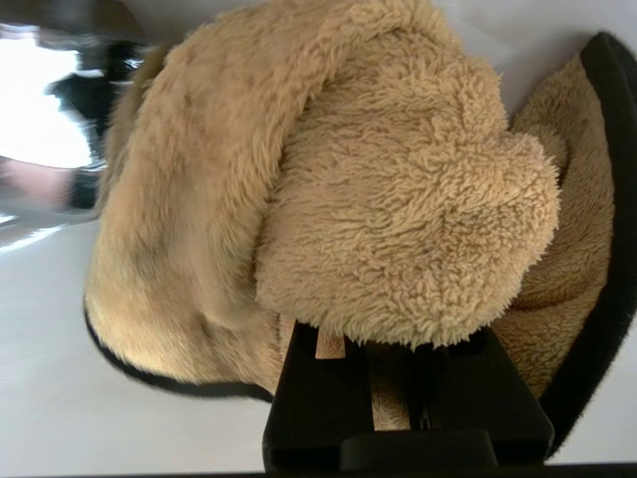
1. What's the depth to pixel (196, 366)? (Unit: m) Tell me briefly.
Measured from the camera, pixel (196, 366) is 0.114 meters away.
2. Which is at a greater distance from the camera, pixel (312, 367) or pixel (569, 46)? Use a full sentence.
In terms of distance to the camera, between pixel (312, 367) and pixel (569, 46) the larger belongs to pixel (569, 46).
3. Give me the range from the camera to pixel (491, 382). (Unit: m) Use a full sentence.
In this image, the depth of pixel (491, 382) is roughly 0.075 meters.
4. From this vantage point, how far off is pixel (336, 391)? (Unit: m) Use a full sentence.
From the viewpoint of this photo, pixel (336, 391) is 0.075 meters away.
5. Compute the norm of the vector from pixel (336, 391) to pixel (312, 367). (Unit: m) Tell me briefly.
The 3D distance between pixel (336, 391) and pixel (312, 367) comes to 0.008 meters.
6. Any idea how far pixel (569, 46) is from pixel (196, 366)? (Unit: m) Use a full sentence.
A string stretched from pixel (569, 46) to pixel (196, 366) would measure 0.137 meters.
